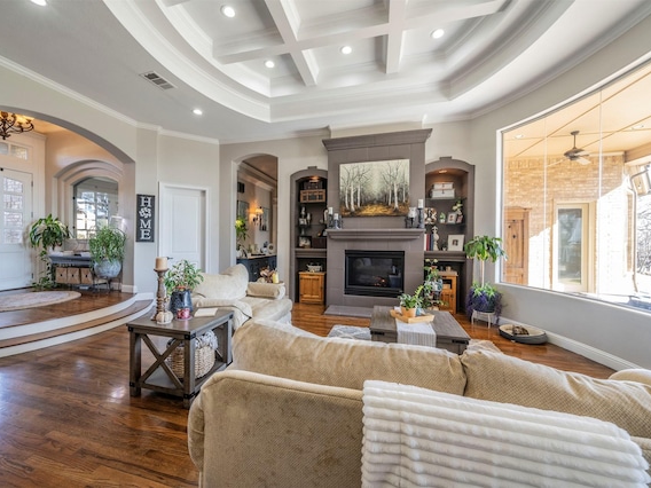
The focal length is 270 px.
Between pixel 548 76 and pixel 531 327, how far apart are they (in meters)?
3.20

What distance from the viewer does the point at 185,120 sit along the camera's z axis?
184 inches

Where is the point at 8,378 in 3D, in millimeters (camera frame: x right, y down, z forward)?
(-2721, 1154, 2208)

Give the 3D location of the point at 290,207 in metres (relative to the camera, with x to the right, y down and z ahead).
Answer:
(-0.72, -0.73, 5.34)

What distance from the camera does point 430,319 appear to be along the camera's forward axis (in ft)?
8.56

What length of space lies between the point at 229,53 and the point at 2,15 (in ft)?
6.78

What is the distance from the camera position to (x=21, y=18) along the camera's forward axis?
97.0 inches

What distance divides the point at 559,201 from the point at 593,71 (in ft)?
6.01

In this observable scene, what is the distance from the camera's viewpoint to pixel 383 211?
188 inches

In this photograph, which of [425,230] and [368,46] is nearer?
[368,46]

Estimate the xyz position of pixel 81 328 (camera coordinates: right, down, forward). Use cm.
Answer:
(-299, 103, 318)

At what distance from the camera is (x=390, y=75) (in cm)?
398

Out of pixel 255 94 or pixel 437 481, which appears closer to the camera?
pixel 437 481

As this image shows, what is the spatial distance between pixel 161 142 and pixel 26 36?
2.42 m

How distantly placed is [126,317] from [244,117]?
11.9 feet

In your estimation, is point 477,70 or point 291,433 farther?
point 477,70

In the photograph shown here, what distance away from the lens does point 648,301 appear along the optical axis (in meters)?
2.63

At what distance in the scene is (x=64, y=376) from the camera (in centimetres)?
227

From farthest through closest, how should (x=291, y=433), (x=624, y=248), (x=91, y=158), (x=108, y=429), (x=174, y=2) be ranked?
(x=91, y=158), (x=624, y=248), (x=174, y=2), (x=108, y=429), (x=291, y=433)

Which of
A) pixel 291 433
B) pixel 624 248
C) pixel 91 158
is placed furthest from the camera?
pixel 91 158

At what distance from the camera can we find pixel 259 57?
137 inches

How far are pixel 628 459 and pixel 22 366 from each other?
4029mm

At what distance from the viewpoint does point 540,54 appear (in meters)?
3.04
